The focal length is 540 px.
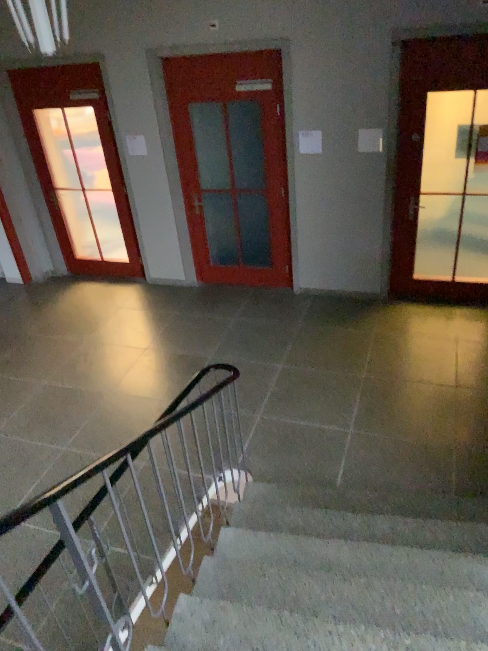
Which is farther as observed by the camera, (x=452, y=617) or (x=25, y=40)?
(x=25, y=40)

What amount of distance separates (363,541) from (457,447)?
4.55 feet

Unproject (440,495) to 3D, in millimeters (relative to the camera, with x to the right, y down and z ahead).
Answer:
(1224, 1103, 3359)

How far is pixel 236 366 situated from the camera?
4.86 metres

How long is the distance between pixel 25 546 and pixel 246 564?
5.19ft

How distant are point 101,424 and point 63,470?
0.49 metres

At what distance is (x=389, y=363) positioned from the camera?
15.6ft

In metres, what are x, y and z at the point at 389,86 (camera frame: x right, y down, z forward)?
(1.23, -1.96, 4.55)

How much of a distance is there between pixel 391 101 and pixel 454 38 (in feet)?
2.15

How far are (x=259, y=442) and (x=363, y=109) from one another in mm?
2982

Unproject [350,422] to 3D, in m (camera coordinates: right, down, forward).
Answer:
(0.83, 0.80, 4.15)

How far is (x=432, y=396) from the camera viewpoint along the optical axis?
14.1 ft

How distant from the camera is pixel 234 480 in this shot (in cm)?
296

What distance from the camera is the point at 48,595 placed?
3.07m

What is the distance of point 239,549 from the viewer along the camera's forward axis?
2.73m

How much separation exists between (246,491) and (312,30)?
3.74m

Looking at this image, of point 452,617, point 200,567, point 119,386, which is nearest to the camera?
point 452,617

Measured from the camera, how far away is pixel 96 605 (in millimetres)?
1916

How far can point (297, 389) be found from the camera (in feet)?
15.0

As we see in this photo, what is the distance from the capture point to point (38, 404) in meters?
4.69

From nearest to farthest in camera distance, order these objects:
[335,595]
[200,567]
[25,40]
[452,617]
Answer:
1. [452,617]
2. [335,595]
3. [200,567]
4. [25,40]

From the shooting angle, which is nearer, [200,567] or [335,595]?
[335,595]
